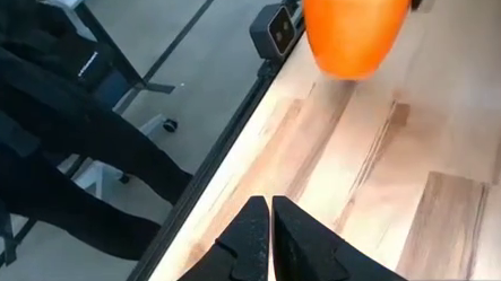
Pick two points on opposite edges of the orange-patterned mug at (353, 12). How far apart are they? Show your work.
Real size ~ 7.7 cm
Edge pixels: (304, 12), (406, 12)
Size in pixels = 406 - 304 = 102 px
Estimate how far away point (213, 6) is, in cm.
234.4
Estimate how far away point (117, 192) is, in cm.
165.3
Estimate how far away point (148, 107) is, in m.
1.954
